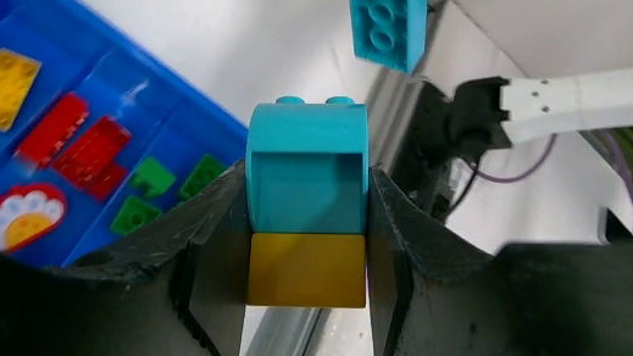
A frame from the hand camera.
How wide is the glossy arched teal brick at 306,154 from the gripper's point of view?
32 millimeters
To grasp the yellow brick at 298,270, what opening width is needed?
19 millimeters
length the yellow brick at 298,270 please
30 millimeters
